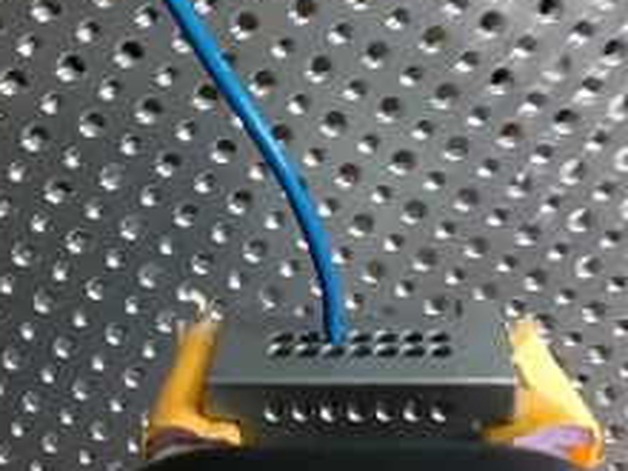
From where the picture was taken, the grey rectangular hole-rowed connector located at (361, 378) is about 11.3 cm away.
Between the spot at (9, 372) and the grey rectangular hole-rowed connector located at (361, 378), the distance is 25.6 cm.
The range from the camera to the spot at (132, 409) is 34.4 cm.
The range from the camera to the spot at (121, 386) is 34.0 cm.
Relative to the camera, the spot at (24, 155) sits at a depth of 30.1 cm.
The spot at (395, 332) lies at roughly 12.3 cm from the camera.
